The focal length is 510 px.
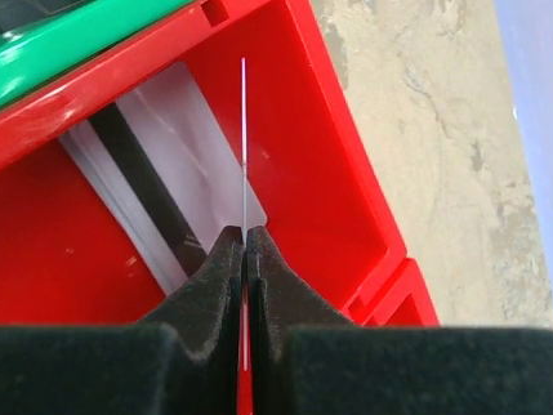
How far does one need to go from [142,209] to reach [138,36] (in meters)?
0.09

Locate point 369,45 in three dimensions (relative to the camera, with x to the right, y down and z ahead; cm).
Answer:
(5.4, -9.4, 29.2)

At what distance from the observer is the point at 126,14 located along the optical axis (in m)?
0.12

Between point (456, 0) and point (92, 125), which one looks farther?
point (456, 0)

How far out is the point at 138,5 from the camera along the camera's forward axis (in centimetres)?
12.0

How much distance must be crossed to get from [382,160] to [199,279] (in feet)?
0.74

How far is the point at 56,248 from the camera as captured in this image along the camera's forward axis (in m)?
0.18

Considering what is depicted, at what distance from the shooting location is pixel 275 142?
0.643 feet

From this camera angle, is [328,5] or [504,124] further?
[504,124]

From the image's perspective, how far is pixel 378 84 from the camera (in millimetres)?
300

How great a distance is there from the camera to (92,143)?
0.602ft

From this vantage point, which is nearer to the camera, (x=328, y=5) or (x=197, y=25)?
(x=197, y=25)

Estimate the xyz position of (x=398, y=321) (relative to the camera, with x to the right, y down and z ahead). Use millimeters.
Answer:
(49, 46, 209)

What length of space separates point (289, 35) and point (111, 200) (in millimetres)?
92

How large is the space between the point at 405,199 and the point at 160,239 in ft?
0.58

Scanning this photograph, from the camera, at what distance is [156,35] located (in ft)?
0.40

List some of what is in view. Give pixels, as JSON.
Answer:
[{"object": "thin white card", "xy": [245, 143]}]

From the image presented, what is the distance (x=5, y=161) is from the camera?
10.4 centimetres
